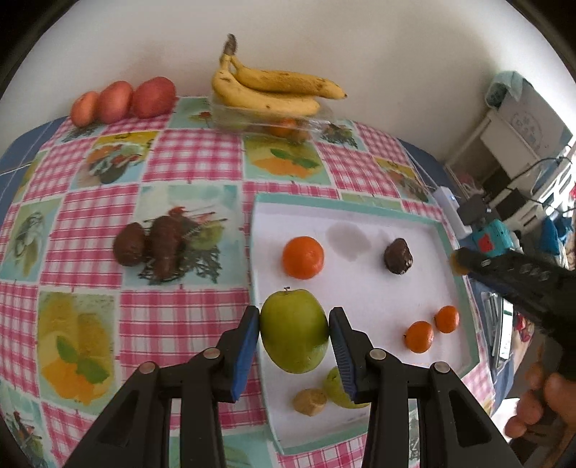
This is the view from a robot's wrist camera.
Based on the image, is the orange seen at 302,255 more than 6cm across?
no
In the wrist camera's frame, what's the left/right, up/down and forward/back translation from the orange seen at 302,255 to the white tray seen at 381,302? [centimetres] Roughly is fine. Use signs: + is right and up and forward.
9, -5, 4
